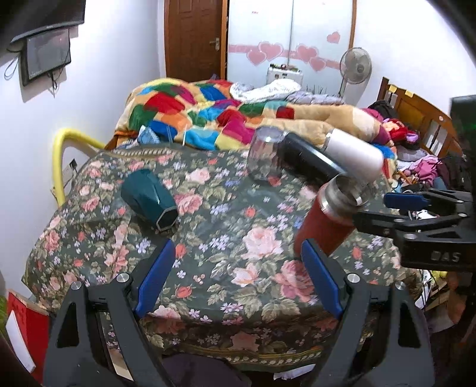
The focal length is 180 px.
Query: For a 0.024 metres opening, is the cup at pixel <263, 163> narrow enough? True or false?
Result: false
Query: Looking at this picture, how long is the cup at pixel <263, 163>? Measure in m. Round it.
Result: 0.11 metres.
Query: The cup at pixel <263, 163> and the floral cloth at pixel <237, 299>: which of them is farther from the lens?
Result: The cup, it's more distant.
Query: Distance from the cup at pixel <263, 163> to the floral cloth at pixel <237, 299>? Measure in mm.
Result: Estimated: 232 millimetres.
